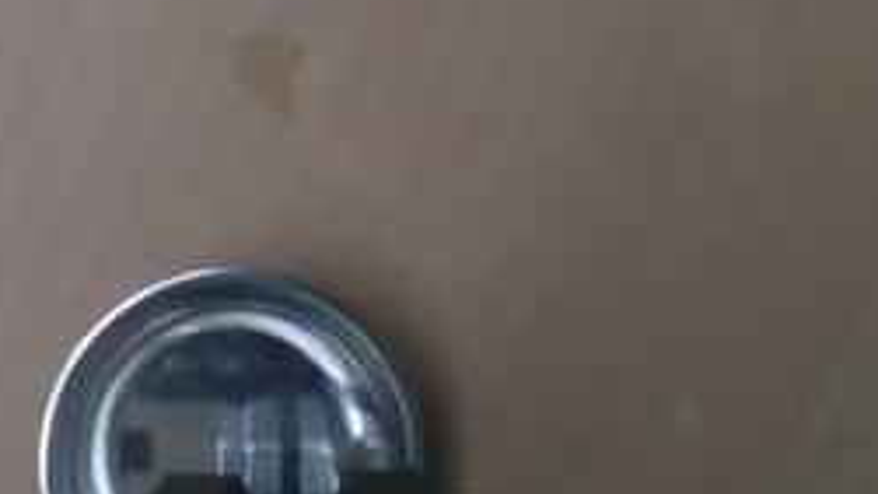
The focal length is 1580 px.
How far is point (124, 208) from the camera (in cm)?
26.3
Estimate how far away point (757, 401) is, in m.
0.267
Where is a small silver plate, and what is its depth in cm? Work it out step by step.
Position in the image: (229, 380)
Endpoints: (52, 405), (404, 385)
Apparent size = √((404 - 52)² + (405 - 385)²) = 353 px
True size ≈ 5.8 cm
Depth = focal length × true size / apparent size = 1580 × 5.8 / 353 = 26.0 cm
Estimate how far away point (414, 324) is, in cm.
26.5
